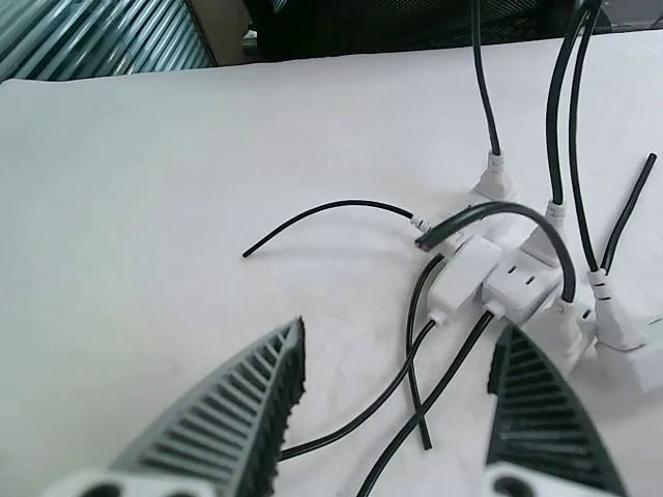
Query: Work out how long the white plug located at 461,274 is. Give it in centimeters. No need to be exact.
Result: 5 cm
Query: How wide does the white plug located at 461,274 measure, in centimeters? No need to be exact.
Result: 2 cm
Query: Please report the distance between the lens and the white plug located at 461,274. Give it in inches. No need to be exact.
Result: 9 in
